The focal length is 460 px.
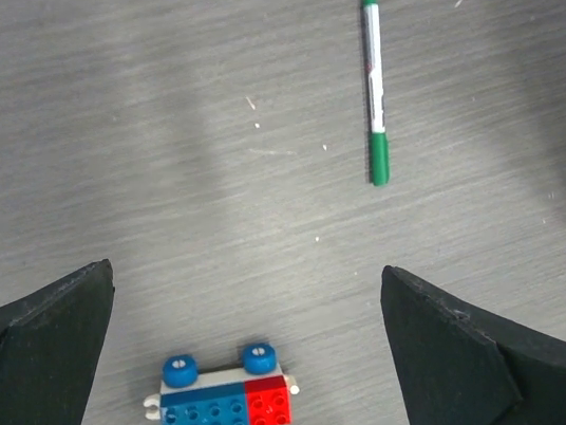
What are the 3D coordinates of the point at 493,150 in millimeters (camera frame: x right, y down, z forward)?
(174, -51, 390)

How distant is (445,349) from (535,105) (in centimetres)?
35.7

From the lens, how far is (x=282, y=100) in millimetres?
349

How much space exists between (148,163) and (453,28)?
0.848ft

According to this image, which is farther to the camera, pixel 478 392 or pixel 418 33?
pixel 418 33

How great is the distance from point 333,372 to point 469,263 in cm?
15.1

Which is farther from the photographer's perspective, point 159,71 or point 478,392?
point 159,71

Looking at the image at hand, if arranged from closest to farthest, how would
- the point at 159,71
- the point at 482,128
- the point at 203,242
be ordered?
the point at 159,71 < the point at 203,242 < the point at 482,128

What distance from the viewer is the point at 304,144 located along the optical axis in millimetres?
358

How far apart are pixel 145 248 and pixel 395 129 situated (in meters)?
0.219

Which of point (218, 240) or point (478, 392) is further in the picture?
point (218, 240)

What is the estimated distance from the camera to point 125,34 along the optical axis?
1.043 ft

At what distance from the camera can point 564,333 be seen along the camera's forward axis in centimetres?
43.8

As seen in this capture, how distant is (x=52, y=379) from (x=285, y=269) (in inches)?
10.95

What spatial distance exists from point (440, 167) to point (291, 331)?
18.3 centimetres

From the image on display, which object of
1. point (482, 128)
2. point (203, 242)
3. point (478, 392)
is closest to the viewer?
point (478, 392)

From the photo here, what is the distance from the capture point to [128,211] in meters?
0.340

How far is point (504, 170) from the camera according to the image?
395 millimetres

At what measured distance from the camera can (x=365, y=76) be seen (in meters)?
0.358

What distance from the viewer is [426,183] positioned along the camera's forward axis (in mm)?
384

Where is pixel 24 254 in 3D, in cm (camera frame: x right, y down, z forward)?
(-19.5, 3.1, 33.0)

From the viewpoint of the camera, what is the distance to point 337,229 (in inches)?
14.79

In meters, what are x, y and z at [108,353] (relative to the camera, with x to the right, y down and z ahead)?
(-0.141, 0.113, 0.356)
